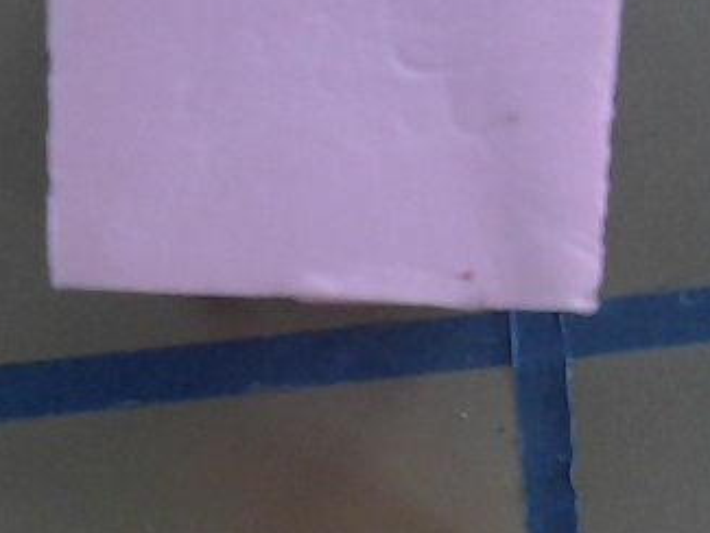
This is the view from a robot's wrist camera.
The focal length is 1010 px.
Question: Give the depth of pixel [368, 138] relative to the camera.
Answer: 11.3 cm

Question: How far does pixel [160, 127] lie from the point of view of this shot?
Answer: 11.0 cm

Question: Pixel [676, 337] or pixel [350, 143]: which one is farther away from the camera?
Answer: pixel [676, 337]

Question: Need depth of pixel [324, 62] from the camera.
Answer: 11.2 cm

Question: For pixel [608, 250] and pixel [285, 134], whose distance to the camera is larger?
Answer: pixel [608, 250]

